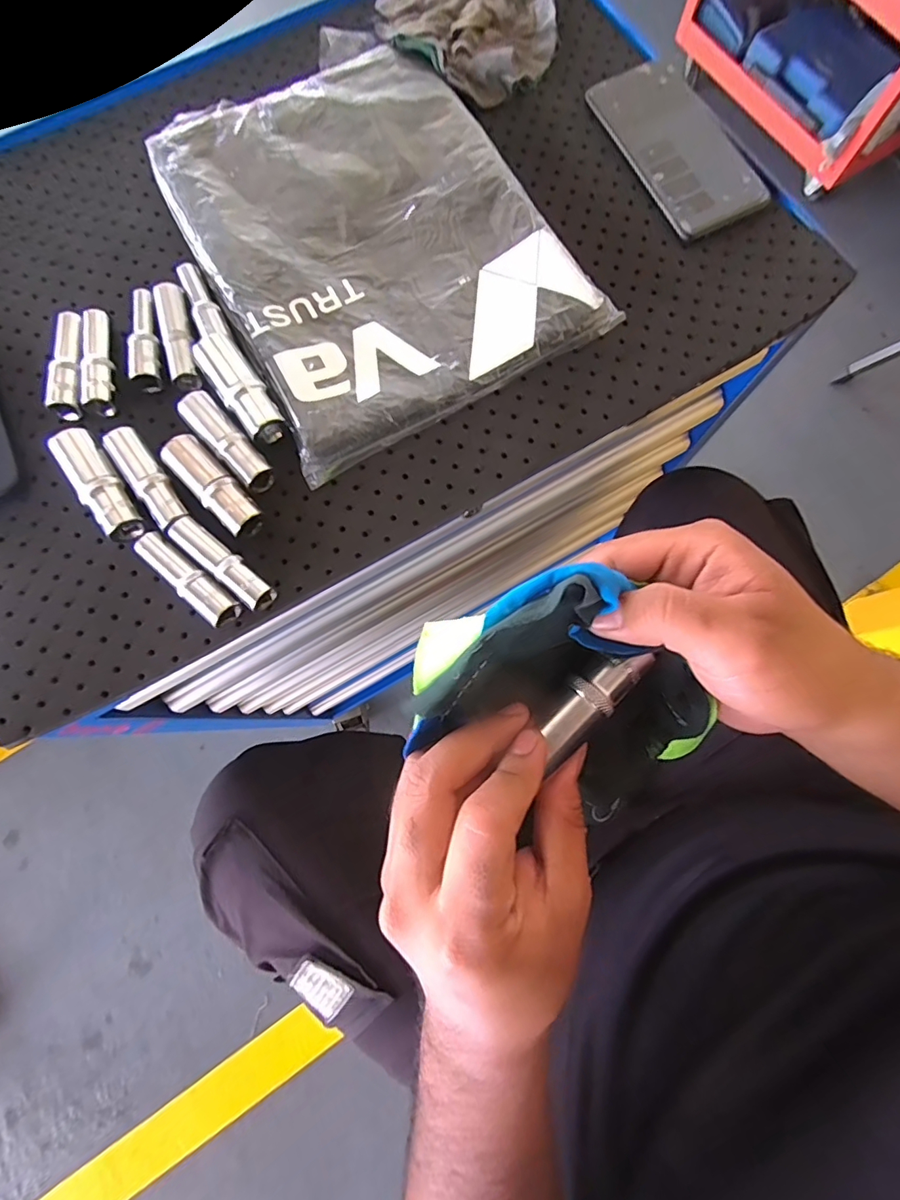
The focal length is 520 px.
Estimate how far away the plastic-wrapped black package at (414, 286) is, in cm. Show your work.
Opposite edges: (323, 30), (511, 377)
True size across the line of sight: about 29.8 cm
Size in pixels = sqrt((511 - 323)^2 + (377 - 30)^2) = 395 px
Distance from the camera = focal length * true size / size in pixels = 520 * 29.8 / 395 = 39.2 cm
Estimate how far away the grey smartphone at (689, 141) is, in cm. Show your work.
Opposite edges: (626, 70), (732, 223)
True size across the line of sight: about 14.6 cm
Size in pixels = sqrt((732 - 626)^2 + (223 - 70)^2) = 186 px
Distance from the camera = focal length * true size / size in pixels = 520 * 14.6 / 186 = 40.8 cm
